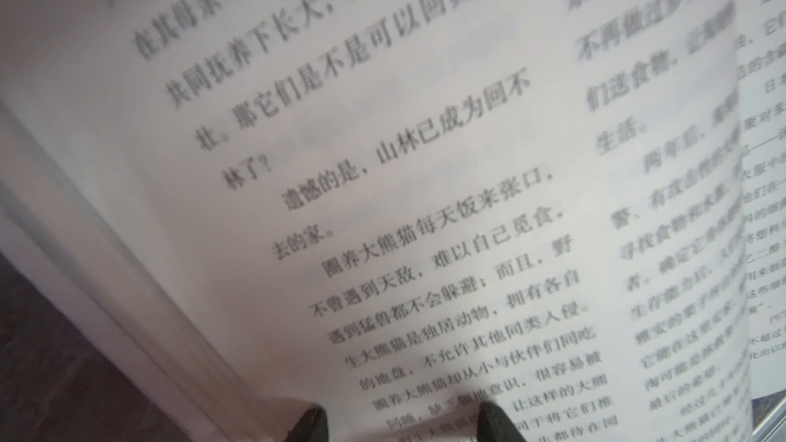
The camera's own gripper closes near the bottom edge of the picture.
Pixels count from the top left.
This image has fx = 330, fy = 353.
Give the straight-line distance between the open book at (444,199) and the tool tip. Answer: The gap is 6.4 centimetres.
